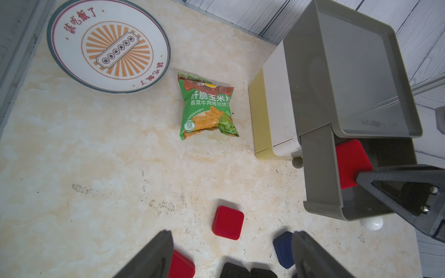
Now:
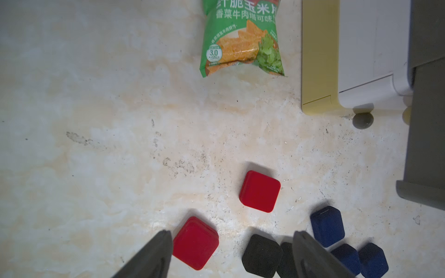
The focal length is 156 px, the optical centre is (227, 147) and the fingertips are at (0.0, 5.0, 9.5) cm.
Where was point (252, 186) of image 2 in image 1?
[221, 218]
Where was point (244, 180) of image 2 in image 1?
[215, 214]
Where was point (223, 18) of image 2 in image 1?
[195, 105]
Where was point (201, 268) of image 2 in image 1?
out of view
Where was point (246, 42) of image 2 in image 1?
[210, 118]
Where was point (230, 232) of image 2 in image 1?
[205, 263]
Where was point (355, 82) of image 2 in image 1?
[278, 141]
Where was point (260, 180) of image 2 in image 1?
[228, 213]
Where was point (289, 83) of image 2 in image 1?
[245, 139]
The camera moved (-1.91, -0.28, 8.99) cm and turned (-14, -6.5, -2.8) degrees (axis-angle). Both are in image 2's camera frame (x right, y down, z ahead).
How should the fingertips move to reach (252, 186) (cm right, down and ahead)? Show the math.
Same point in image 1: (221, 218)
Lens distortion: small
Corrected for the turn = (221, 218) rotated by (14, 6.5, 2.8) degrees = (236, 176)
Disparity in x = 236 - 252 = -16 px
Pixels from centre = 236 - 227 = 9 px
Depth = (focal length * move right - pixels from centre * move ahead) / disparity = (156 * (-1.91) - 9 * 8.99) / (-16) = (-297.96 - 80.91) / (-16) = -378.87 / (-16) = 23.7 cm
Right of the camera ~ 3.7 cm
Down from the camera ~ 5.6 cm
From the fingertips = (right, down, depth) - fingertips = (3.7, 5.6, 23.7) - (0.0, 5.0, 9.5) = (3.7, 0.6, 14.2) cm
Would the fingertips close on that exact spot? no
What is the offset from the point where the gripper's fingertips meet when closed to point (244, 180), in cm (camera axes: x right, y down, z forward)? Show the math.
Same point in image 1: (215, 214)
Lens distortion: small
Corrected for the turn = (215, 214) rotated by (14, 6.5, 2.8) degrees = (231, 172)
Disparity in x = 231 - 244 = -13 px
Pixels from centre = 231 - 227 = 4 px
Depth = (focal length * move right - pixels from centre * move ahead) / disparity = (156 * (-1.91) - 4 * 8.99) / (-13) = (-297.96 - 35.96) / (-13) = -333.92 / (-13) = 25.7 cm
Right of the camera ~ 2.9 cm
Down from the camera ~ 5.1 cm
From the fingertips = (right, down, depth) - fingertips = (2.9, 5.1, 25.7) - (0.0, 5.0, 9.5) = (2.9, 0.1, 16.2) cm
Would the fingertips close on that exact spot? no
